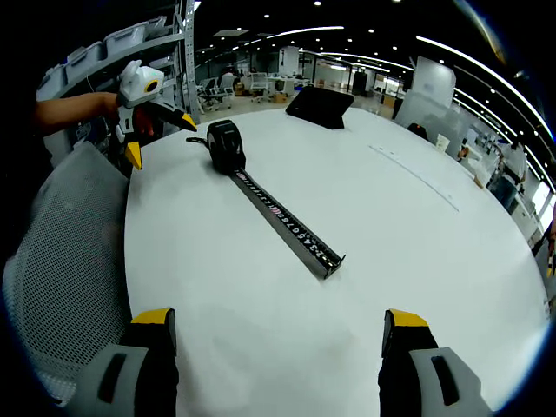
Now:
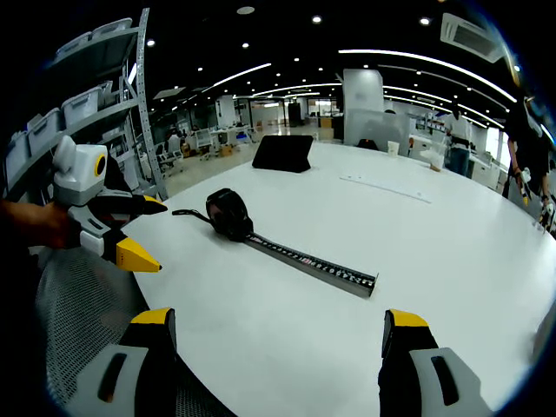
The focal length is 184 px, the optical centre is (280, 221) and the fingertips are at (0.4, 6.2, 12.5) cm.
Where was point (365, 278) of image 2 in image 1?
[328, 255]
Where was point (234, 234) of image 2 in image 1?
[220, 165]
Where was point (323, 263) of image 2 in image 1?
[291, 219]
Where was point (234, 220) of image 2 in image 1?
[224, 151]
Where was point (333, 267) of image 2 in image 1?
[299, 226]
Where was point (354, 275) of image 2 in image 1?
[317, 245]
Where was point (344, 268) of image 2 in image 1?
[310, 233]
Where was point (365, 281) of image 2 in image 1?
[326, 258]
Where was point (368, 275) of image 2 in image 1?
[334, 253]
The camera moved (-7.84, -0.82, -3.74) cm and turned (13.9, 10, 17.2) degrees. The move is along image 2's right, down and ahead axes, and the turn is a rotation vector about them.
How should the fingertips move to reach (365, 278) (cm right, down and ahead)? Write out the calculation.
Match in image 1: (328, 255)
Lens distortion: too large to triangulate
Depth ~ 21.4 cm
Right of the camera ~ 11.1 cm
Down from the camera ~ 7.5 cm
From the fingertips = (right, down, depth) - fingertips = (11.1, 7.5, 21.4) - (0.4, 6.2, 12.5) = (10.7, 1.3, 8.9) cm
If I closed now, would that point be between the fingertips? no
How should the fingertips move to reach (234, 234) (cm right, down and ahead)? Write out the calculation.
Match in image 1: (220, 165)
Lens distortion: small
With the camera's turn undone = (220, 165) rotated by (-13.9, -10, -17.2) degrees = (177, 234)
Shift in x = 177 - 234 = -57 px
Pixels from centre = 177 - 280 = -103 px
Depth = (focal length * move right - pixels from centre * move ahead) / shift = (184 * (-7.84) - (-103) * (-3.74)) / (-57) = (-1442.56 - 385.22) / (-57) = -1827.78 / (-57) = 32.1 cm
Right of the camera ~ -8.3 cm
Down from the camera ~ 2.3 cm
From the fingertips = (right, down, depth) - fingertips = (-8.3, 2.3, 32.1) - (0.4, 6.2, 12.5) = (-8.7, -3.9, 19.6) cm
If I closed now, would that point be between the fingertips? no
